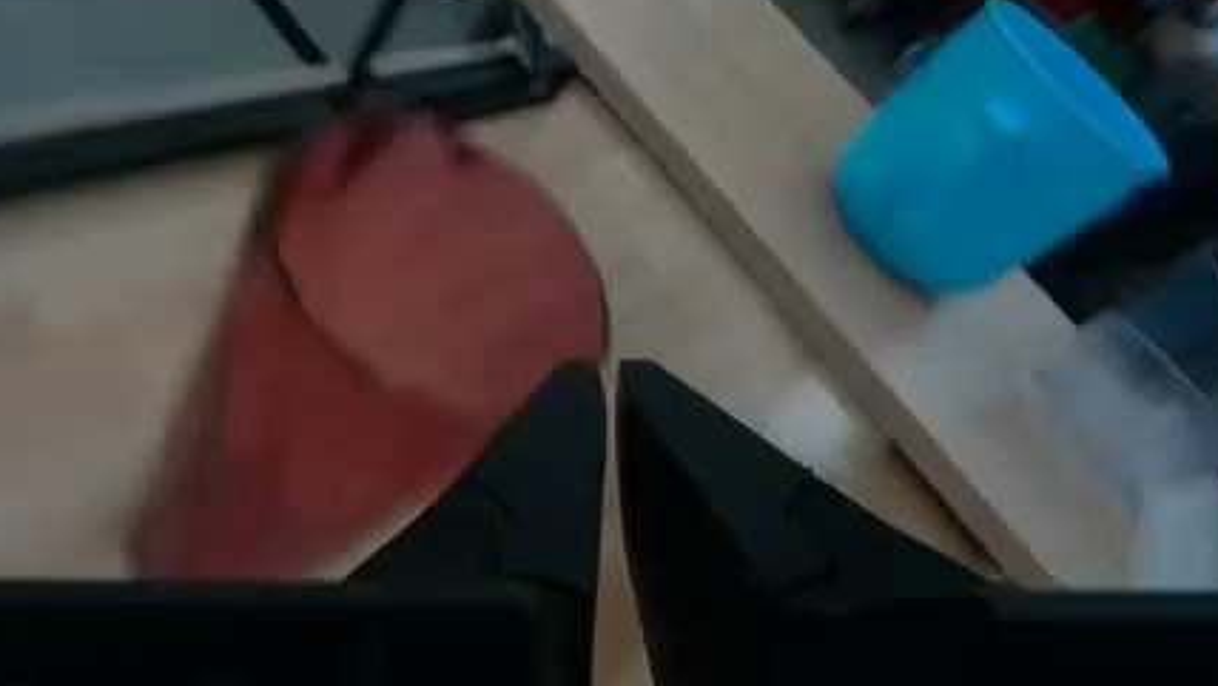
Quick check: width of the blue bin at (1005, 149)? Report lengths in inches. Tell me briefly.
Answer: The blue bin at (1005, 149) is approximately 3.1 inches in width.
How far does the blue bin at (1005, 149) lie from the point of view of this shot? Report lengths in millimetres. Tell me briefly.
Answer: The distance from the camera to the blue bin at (1005, 149) is 316 millimetres.
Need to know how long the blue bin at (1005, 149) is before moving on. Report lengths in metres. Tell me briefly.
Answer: The longest measurement of the blue bin at (1005, 149) is around 0.116 metres.
